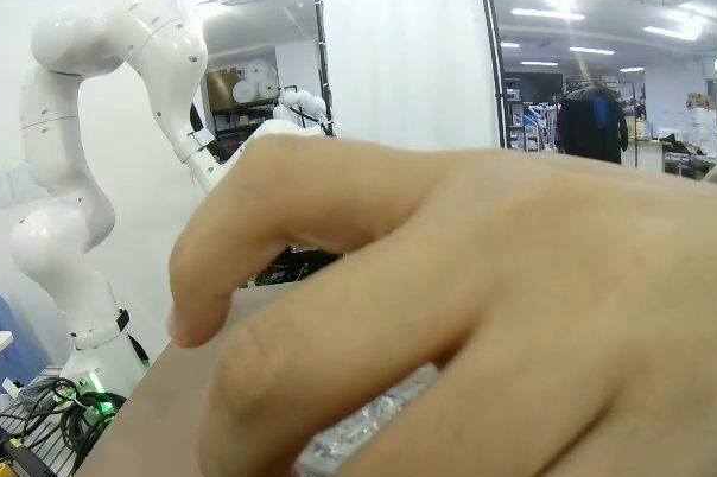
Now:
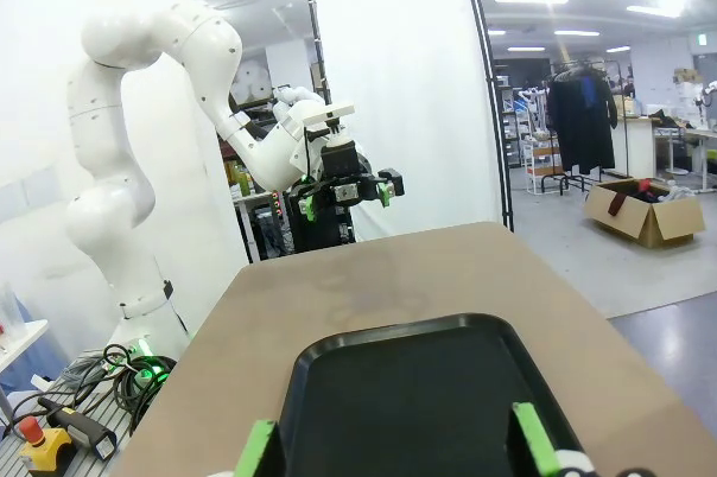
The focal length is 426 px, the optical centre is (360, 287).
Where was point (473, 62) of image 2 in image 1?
[482, 74]
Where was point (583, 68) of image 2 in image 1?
[596, 87]
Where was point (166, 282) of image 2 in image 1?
[122, 312]
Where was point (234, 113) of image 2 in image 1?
[195, 130]
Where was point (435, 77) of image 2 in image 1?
[441, 89]
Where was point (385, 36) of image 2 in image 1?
[391, 42]
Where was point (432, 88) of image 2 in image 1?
[438, 100]
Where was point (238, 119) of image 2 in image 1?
[197, 138]
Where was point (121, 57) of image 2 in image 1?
[73, 64]
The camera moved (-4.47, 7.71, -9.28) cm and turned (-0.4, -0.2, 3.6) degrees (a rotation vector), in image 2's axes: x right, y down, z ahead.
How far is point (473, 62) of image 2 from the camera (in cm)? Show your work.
Same point in image 1: (482, 74)
Lens distortion: too large to triangulate
Depth by eye ≈ 205.4 cm
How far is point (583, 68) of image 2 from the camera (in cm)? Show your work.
Same point in image 1: (596, 87)
Lens distortion: too large to triangulate
Depth by eye ≈ 336.7 cm
